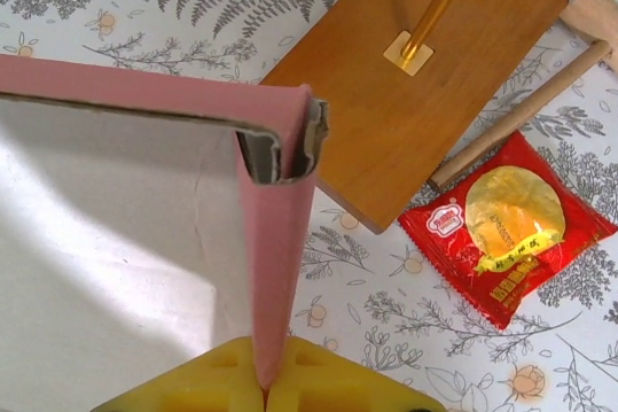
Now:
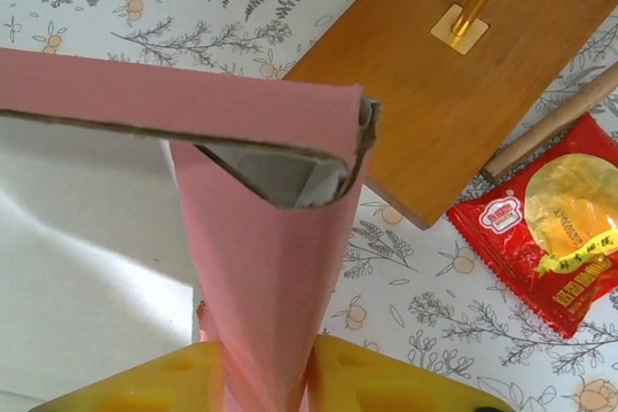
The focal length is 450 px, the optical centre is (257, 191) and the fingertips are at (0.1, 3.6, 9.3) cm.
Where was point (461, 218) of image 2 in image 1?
[411, 223]
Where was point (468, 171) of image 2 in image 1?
[416, 181]
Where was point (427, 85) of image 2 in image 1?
[380, 103]
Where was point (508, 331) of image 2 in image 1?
[452, 325]
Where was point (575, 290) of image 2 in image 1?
[508, 287]
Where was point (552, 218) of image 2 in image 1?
[488, 223]
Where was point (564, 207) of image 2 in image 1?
[499, 213]
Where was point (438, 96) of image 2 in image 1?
[390, 113]
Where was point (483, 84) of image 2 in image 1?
[429, 103]
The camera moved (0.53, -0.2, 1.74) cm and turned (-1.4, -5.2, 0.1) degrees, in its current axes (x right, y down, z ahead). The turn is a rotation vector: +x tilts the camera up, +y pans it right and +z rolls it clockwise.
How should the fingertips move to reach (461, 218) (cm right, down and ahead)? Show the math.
Match in image 1: (411, 223)
Lens distortion: small
Without the rotation = (411, 223) rotated by (1.4, 5.2, -0.1) degrees = (458, 213)
Shift in y = 213 - 218 = -5 px, too small to triangulate
Depth ≈ 25.1 cm
Right of the camera = (x - centre x) × depth / focal length = (461 - 257) × 25.1 / 450 = 11.4 cm
Down from the camera = (y - centre y) × depth / focal length = (218 - 191) × 25.1 / 450 = 1.5 cm
From the fingertips = (right, down, depth) - fingertips = (11.4, 1.5, 25.1) - (0.1, 3.6, 9.3) = (11.3, -2.1, 15.8) cm
Between the fingers? no
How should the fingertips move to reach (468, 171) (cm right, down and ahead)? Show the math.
Match in image 1: (416, 181)
Lens distortion: small
Without the rotation = (416, 181) rotated by (1.4, 5.2, -0.1) degrees = (464, 169)
Shift in x = 464 - 468 = -4 px, too small to triangulate
Depth ≈ 24.5 cm
Right of the camera = (x - centre x) × depth / focal length = (468 - 257) × 24.5 / 450 = 11.5 cm
Down from the camera = (y - centre y) × depth / focal length = (171 - 191) × 24.5 / 450 = -1.1 cm
From the fingertips = (right, down, depth) - fingertips = (11.5, -1.1, 24.5) - (0.1, 3.6, 9.3) = (11.4, -4.7, 15.2) cm
Between the fingers? no
